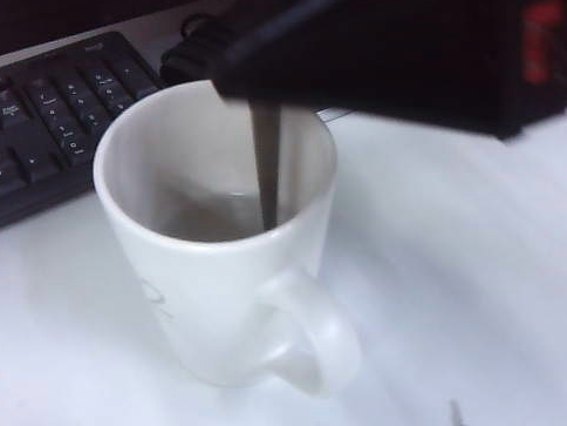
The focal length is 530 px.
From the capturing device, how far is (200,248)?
163 millimetres

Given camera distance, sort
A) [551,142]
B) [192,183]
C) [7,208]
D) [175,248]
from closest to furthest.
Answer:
[175,248] < [192,183] < [7,208] < [551,142]

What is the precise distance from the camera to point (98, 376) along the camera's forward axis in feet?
0.862

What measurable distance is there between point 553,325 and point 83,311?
252 mm

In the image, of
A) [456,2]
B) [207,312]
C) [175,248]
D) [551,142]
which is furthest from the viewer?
[551,142]

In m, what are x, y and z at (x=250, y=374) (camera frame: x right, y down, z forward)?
(-0.016, 0.077, 0.251)

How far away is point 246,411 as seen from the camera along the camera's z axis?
9.85 inches

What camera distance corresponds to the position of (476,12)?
0.127 m

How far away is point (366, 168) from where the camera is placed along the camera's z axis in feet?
1.178

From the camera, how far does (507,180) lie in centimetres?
35.1

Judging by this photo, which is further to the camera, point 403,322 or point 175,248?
point 403,322

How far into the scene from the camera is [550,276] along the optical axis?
300mm

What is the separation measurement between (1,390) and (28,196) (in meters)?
0.110

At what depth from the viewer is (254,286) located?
0.182 m

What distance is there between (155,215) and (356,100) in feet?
0.361

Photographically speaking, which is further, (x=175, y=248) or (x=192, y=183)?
(x=192, y=183)

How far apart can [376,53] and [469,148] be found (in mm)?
252

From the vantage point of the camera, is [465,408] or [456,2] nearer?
[456,2]

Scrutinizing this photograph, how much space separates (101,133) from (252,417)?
0.200 meters

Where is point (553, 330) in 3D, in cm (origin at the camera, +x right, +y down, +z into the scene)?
(14.4, 6.3, 27.8)

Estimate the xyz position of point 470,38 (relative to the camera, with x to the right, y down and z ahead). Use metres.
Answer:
(0.046, -0.043, 0.133)

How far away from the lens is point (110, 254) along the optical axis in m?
0.312

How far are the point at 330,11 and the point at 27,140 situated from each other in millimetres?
263
